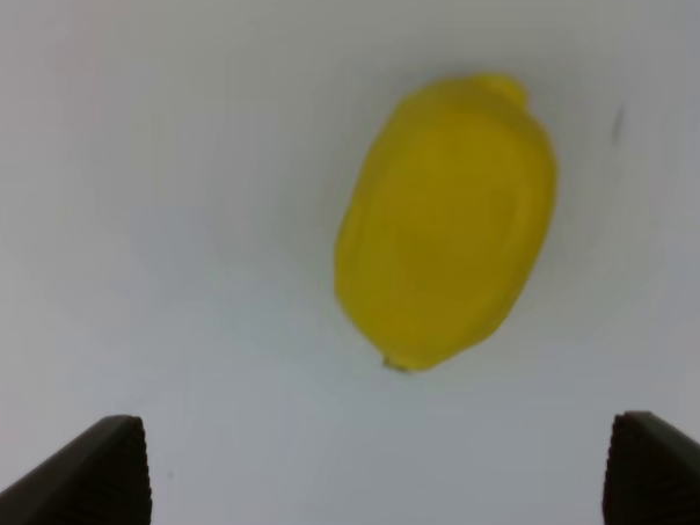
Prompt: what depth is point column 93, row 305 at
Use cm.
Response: 28.3 cm.

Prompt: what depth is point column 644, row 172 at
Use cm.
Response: 26.5 cm.

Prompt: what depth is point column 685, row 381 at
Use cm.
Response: 27.5 cm.

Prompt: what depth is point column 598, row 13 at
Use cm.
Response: 25.7 cm.

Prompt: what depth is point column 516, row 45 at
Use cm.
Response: 26.1 cm.

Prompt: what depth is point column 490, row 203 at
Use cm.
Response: 21.3 cm.

